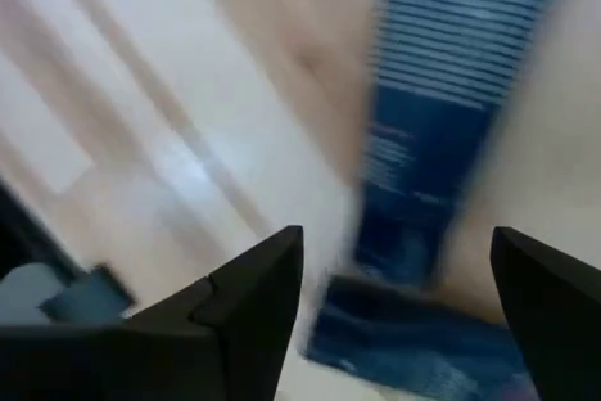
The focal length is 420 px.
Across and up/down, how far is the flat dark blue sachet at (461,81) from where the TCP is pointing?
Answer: 1.3 centimeters right, 4.1 centimeters up
